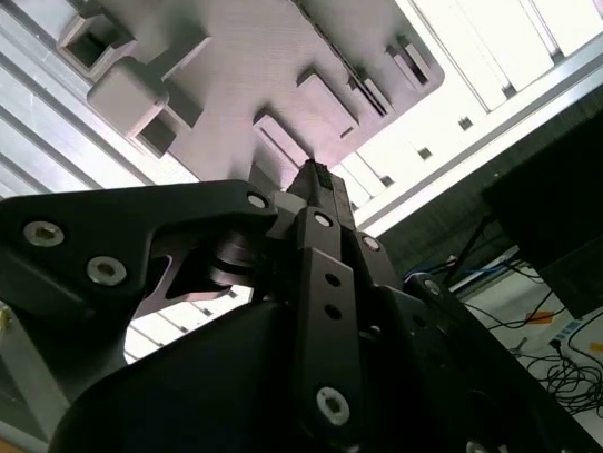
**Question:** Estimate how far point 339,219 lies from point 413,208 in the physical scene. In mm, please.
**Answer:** ~287 millimeters

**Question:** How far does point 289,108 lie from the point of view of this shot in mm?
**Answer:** ~347 millimeters

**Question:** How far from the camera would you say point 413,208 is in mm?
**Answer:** ~405 millimeters

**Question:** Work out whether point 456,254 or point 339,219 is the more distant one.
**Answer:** Point 456,254

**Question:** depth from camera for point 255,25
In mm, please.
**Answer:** ~313 millimeters

